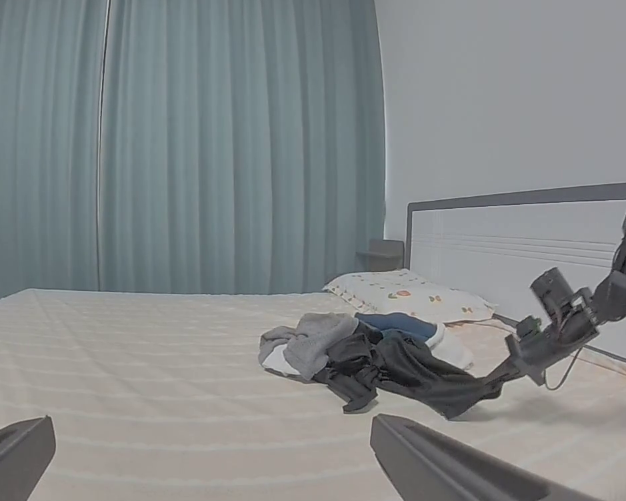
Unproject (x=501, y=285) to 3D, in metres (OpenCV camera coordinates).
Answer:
(0.683, 0.122, 1.232)

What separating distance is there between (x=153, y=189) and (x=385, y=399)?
162.4cm

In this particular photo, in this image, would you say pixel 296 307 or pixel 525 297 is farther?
pixel 296 307

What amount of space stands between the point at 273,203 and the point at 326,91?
760 mm

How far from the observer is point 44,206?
1567mm

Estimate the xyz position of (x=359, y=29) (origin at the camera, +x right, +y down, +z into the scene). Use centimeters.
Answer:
(36.7, -140.1, 206.5)

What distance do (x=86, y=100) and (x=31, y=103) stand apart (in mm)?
366

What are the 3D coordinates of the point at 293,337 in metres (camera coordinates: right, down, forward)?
(-0.038, 0.189, 0.753)

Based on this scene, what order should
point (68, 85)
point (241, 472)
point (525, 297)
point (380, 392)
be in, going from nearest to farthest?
point (241, 472), point (380, 392), point (525, 297), point (68, 85)

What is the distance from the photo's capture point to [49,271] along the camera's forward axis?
159.7cm

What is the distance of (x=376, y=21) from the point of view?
2095 millimetres

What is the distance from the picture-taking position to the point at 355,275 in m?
1.661

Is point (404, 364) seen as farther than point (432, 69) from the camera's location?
No

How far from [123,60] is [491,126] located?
189.5 centimetres

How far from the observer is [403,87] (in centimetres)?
189.6

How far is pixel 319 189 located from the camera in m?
2.056

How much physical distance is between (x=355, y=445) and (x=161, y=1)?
235.5 centimetres

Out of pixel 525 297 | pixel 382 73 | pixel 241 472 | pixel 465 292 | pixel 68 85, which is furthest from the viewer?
pixel 382 73

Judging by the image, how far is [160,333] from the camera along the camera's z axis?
0.929 meters

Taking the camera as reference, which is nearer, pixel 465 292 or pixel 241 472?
pixel 241 472

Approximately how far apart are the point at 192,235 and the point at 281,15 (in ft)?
4.817

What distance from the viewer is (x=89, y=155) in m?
1.630

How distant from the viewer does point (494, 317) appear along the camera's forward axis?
4.067ft
